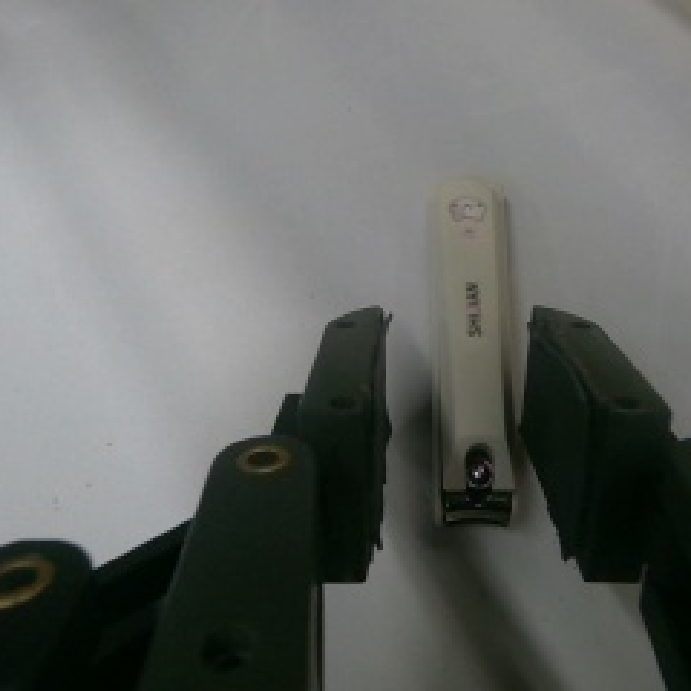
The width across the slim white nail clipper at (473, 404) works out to 1.2 cm.
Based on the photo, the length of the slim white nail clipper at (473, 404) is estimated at 6.7 cm.
